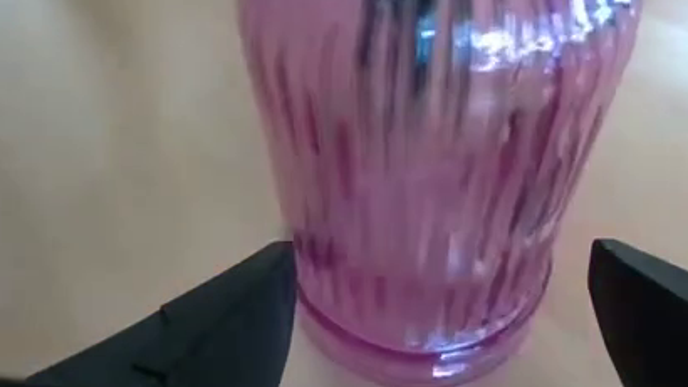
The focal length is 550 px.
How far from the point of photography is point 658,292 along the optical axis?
0.264 ft

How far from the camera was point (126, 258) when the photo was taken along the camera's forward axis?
164 millimetres

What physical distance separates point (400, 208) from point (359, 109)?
20 mm

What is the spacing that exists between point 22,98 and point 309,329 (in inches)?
6.15

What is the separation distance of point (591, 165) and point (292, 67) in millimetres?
126

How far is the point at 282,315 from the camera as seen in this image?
3.67 inches

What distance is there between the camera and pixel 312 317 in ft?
0.426

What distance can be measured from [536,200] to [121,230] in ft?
0.420

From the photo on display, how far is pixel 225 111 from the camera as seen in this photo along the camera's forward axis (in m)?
0.201

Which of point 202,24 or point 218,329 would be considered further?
point 202,24

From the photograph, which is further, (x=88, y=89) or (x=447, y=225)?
(x=88, y=89)

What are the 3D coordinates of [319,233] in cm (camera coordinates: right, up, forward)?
(-0.4, -0.7, 10.3)

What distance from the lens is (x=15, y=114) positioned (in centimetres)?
21.1

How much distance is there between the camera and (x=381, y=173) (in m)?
0.084

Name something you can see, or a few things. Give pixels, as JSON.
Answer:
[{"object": "pink ribbed glass vase", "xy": [435, 126]}]

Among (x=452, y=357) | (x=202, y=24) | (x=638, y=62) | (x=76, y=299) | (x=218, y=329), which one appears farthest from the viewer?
(x=202, y=24)

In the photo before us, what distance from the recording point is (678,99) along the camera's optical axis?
0.183 m

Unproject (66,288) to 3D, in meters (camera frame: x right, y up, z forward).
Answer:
(-0.077, -0.026, 0.160)
